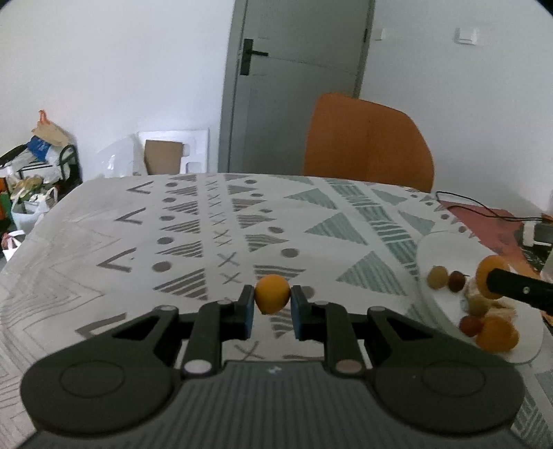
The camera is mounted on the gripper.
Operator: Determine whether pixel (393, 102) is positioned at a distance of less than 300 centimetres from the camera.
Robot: Yes
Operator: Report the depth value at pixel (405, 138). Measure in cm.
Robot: It's 71.7 centimetres away.
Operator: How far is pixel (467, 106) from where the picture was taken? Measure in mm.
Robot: About 734 millimetres from the camera.
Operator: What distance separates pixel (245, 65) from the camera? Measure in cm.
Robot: I'd say 127.0 centimetres.
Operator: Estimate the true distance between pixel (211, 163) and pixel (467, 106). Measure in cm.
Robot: roughly 146.4 centimetres
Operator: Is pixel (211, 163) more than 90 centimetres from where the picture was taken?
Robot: Yes
